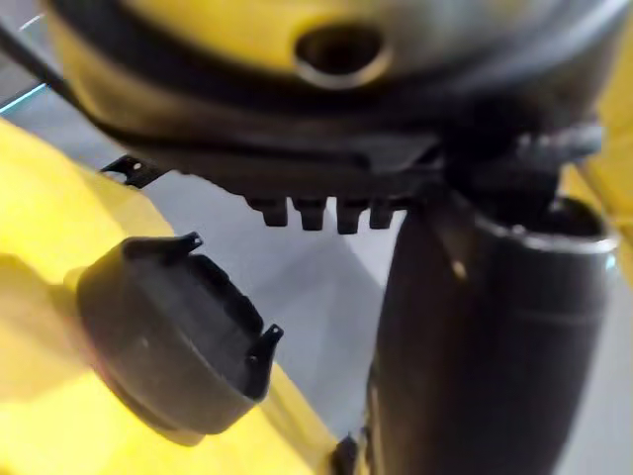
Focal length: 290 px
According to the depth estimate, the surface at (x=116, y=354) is 15.9 centimetres from the camera.
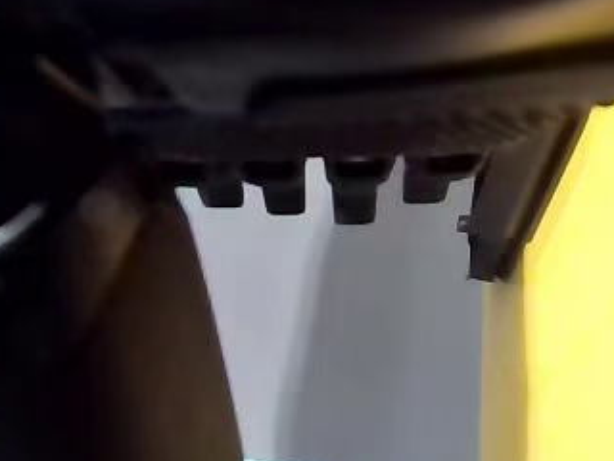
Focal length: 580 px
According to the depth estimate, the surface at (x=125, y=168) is 6.0 centimetres from the camera.
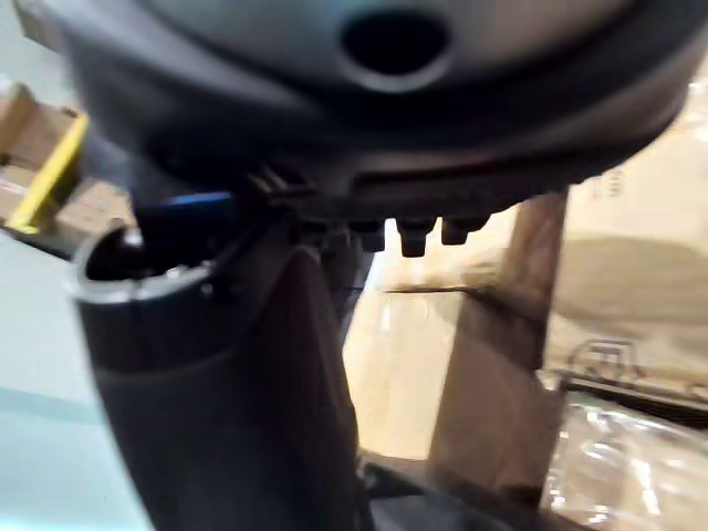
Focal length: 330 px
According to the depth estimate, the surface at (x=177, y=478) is 5.5 centimetres from the camera.
